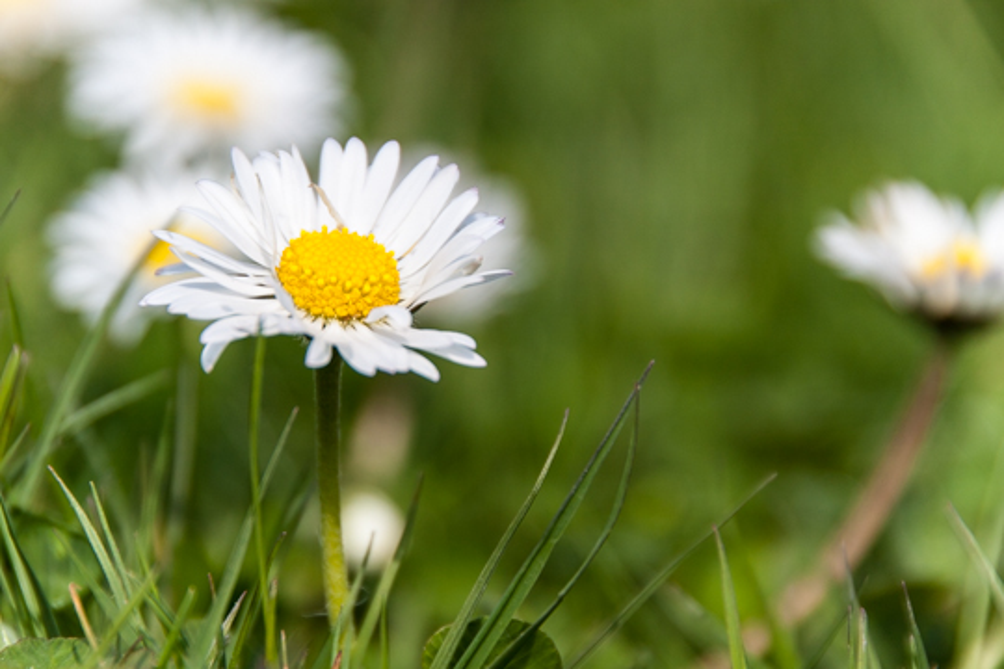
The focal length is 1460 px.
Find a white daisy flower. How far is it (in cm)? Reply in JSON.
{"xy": [333, 259], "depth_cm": 9.1}
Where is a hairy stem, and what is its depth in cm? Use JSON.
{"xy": [330, 485], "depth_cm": 9.0}
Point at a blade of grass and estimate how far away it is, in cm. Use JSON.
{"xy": [73, 385], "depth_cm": 10.2}
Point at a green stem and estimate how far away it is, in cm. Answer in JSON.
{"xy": [259, 502], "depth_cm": 8.7}
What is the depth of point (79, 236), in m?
0.15
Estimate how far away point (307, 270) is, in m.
0.09
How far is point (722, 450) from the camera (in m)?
0.16
